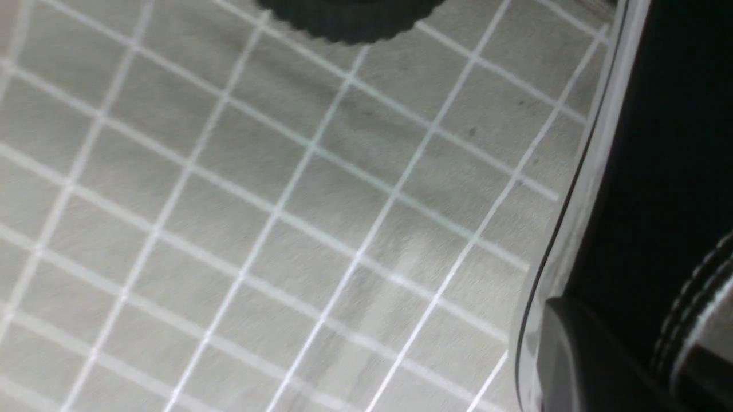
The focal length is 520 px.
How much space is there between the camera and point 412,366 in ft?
0.921

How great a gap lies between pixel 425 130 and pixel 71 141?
178 millimetres

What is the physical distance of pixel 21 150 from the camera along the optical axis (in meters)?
0.263

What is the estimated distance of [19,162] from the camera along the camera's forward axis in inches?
10.39

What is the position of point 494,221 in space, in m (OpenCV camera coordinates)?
(0.066, 0.006, 0.269)

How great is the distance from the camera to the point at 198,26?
0.842 feet

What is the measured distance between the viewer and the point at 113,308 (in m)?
0.279

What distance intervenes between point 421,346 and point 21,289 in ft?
0.706

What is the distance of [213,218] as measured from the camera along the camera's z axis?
0.890 feet

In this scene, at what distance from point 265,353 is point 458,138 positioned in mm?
155

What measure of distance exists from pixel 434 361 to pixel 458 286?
4.3 centimetres

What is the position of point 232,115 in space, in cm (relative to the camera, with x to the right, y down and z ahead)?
(-6.8, -4.8, 26.1)

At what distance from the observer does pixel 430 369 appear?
0.921ft

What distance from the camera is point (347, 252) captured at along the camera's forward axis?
0.273 metres

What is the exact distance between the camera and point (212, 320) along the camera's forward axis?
281 millimetres

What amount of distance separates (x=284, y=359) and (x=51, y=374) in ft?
0.420

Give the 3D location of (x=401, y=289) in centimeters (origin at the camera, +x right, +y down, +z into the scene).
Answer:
(1.8, 4.2, 27.5)

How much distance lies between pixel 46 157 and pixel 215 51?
0.333 feet
